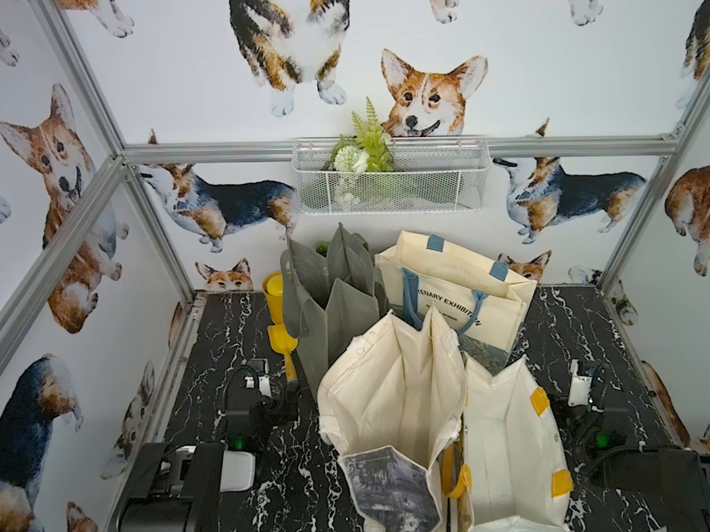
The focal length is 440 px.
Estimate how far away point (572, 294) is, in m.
1.239
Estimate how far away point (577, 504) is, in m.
0.864
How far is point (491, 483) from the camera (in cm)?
87.6
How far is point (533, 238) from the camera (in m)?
1.167
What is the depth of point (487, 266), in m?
0.979
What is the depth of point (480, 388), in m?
0.825
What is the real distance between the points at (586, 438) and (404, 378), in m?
0.386
